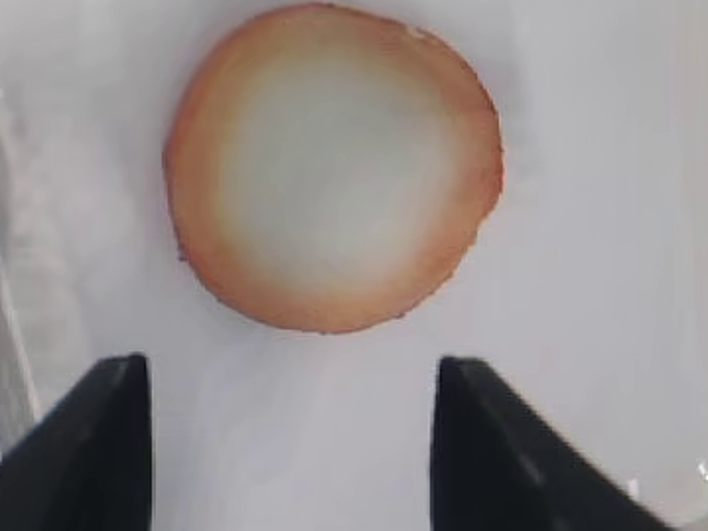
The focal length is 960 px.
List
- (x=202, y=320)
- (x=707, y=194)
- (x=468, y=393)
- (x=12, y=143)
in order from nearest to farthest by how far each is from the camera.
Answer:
(x=468, y=393) < (x=12, y=143) < (x=202, y=320) < (x=707, y=194)

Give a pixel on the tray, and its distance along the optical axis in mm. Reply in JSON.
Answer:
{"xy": [681, 395], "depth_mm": 348}

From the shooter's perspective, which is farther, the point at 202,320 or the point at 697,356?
the point at 697,356

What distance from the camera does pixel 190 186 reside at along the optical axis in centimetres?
25.8

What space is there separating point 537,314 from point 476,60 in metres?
0.087

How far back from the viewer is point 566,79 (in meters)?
0.297

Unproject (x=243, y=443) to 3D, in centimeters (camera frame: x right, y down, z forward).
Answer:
(-3.5, 5.5, 30.9)

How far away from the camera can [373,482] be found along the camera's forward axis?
32.6 cm

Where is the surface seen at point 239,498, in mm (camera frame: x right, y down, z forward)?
(-37, 74, 315)

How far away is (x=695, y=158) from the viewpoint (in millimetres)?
320

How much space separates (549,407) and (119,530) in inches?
9.87

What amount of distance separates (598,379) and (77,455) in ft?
0.880

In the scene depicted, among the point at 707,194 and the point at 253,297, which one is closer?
the point at 253,297

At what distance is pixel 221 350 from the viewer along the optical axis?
29.7 centimetres

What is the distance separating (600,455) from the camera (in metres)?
0.347

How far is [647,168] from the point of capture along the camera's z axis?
31.6 centimetres

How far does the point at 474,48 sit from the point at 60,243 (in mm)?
134

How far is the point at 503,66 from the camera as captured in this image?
0.290m
